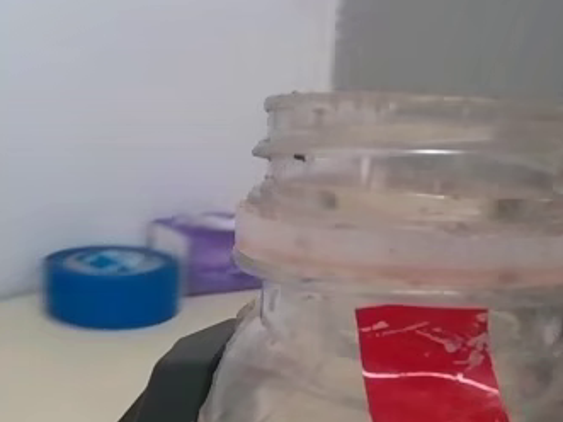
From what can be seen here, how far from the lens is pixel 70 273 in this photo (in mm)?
599

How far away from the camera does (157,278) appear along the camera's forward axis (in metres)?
0.614

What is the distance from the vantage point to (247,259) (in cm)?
7.2

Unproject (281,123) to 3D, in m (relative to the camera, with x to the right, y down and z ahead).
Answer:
(0.000, -0.009, 0.071)

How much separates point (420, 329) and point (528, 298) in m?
0.011

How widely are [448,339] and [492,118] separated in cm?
2.2

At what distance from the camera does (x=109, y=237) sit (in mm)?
739

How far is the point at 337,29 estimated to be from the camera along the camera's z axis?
95.4 centimetres

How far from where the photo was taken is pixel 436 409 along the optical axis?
62mm

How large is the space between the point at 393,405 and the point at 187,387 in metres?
0.024

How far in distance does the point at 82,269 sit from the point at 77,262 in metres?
0.029

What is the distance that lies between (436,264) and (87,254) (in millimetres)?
646

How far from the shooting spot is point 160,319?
0.618m

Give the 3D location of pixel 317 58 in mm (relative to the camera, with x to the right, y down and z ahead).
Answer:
(51, -207, 945)

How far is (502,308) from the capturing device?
2.57 inches

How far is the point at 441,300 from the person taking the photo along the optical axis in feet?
0.213

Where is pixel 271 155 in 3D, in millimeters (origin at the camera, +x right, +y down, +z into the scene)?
(-1, -6, 71)
